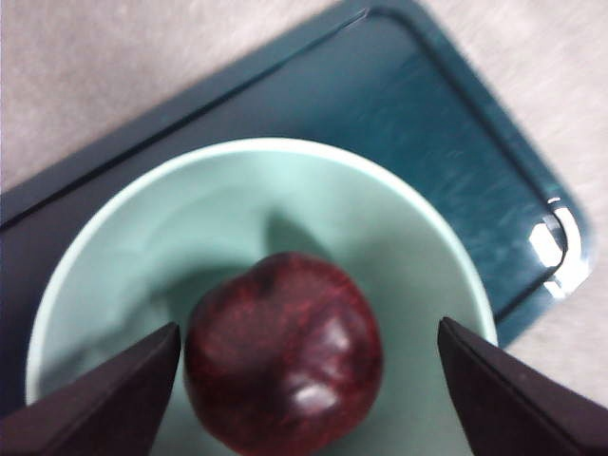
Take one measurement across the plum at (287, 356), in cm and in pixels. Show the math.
Real size ~ 5.5 cm
Edge pixels: (195, 411), (369, 309)
Size in the image = sqrt((369 - 195)**2 + (411 - 309)**2) = 202 px
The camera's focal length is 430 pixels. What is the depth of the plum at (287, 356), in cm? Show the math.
Distance from the camera = focal length * real size / size in the image = 430 * 5.5 / 202 = 11.7 cm
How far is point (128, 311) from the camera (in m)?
0.136
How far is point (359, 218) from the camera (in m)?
0.149
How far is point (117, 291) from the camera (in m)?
0.129
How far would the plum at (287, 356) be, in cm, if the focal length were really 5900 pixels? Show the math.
Distance from the camera = focal length * real size / size in the image = 5900 * 5.5 / 202 = 160.6 cm
